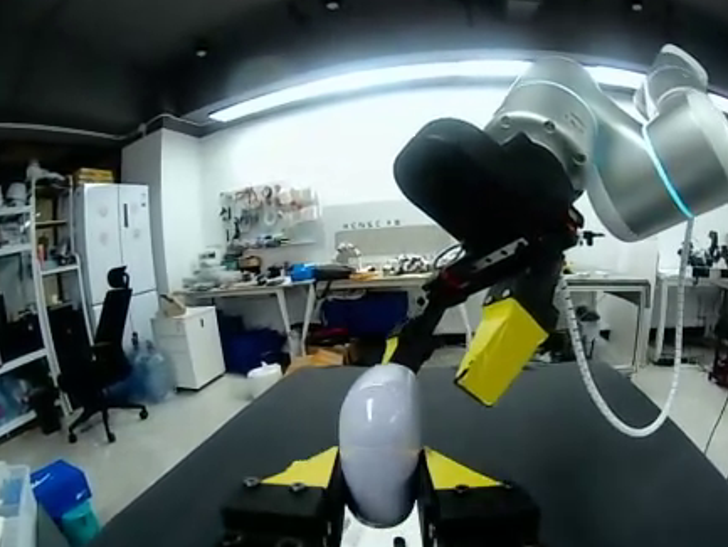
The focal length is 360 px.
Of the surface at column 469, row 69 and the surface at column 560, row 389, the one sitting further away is the surface at column 469, row 69.
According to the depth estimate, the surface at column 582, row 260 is 258cm from the camera.
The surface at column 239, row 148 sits 359cm from the camera.
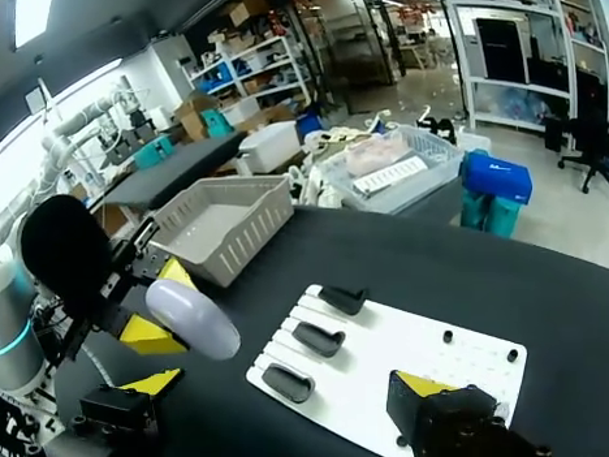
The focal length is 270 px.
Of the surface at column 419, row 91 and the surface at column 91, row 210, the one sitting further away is the surface at column 419, row 91.
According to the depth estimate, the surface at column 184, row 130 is 340cm from the camera.
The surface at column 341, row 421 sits 22cm from the camera.
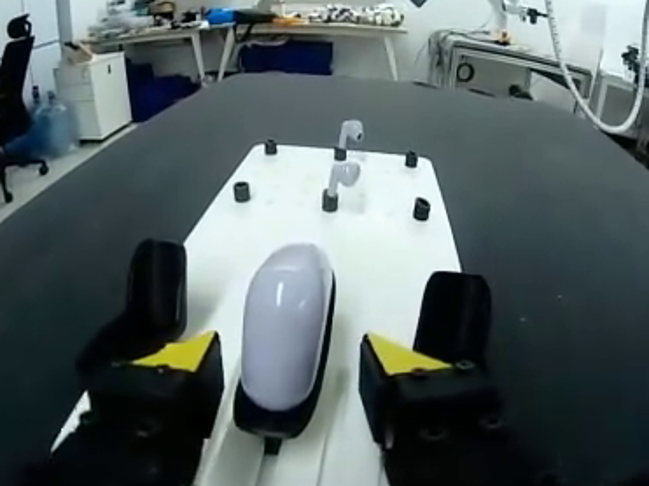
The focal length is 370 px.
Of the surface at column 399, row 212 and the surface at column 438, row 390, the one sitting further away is the surface at column 399, row 212.
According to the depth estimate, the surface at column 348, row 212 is 24cm from the camera.
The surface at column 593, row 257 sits 22cm from the camera.
